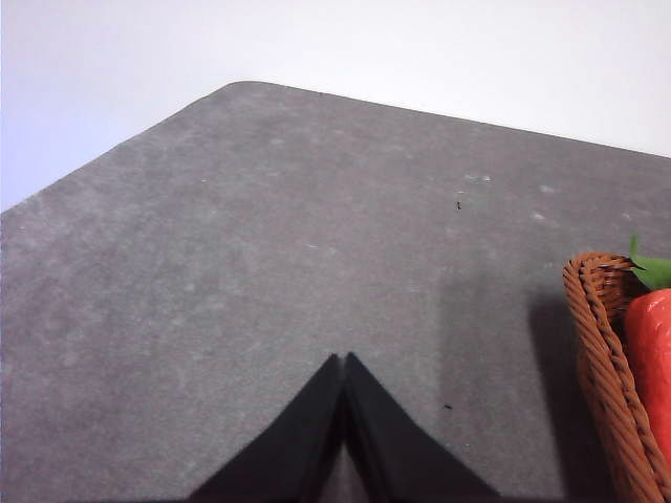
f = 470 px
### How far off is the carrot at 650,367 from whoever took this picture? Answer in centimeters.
24.5 centimeters

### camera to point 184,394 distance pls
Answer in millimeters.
255 millimeters

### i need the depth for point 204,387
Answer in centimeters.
26.0 centimeters

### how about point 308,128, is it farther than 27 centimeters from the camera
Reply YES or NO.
YES

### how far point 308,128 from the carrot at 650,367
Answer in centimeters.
47.2 centimeters

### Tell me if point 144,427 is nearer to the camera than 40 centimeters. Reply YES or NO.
YES

